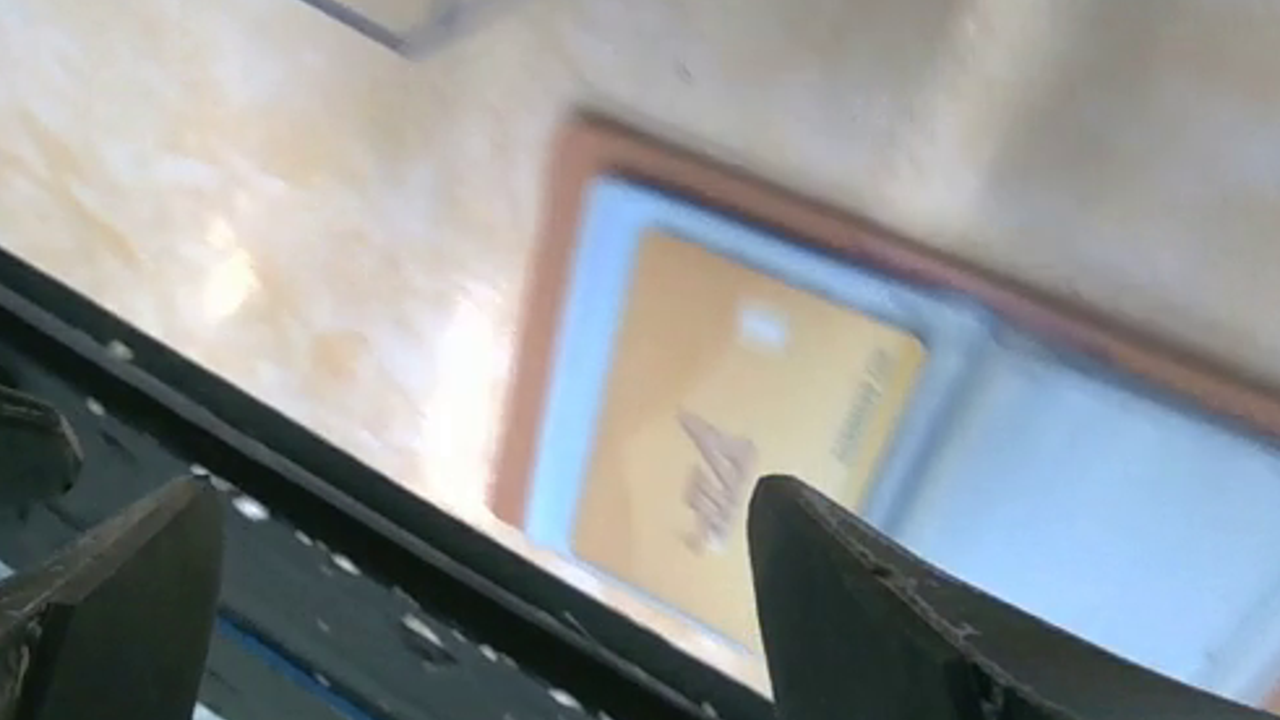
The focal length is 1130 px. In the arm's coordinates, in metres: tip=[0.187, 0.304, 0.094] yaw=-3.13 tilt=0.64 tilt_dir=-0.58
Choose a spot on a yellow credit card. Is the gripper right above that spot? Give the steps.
Yellow credit card: at (762, 376)
Spot straight below the gripper: (706, 275)
Offset right in the image ≈ 0.014 m
Offset up in the image ≈ -0.017 m
Image right, in the arm's axes = (cos(yaw), sin(yaw)) = (cos(-3.13), sin(-3.13)) = (-1.000, -0.012)
Image up, in the arm's axes = (-sin(yaw), cos(yaw)) = (0.012, -1.000)
Move = offset right × image right + offset up × image up = 0.014 × (-1.000, -0.012) + (-0.017) × (0.012, -1.000) = (-0.014, 0.017) m
New position = tip + move = (0.187, 0.304) + (-0.014, 0.017) = (0.173, 0.321) m
Length of the move = √((-0.014)² + 0.017²) = 0.022 m
Lined up (within 0.02 m)? 0.022 ≥ 0.02, so no
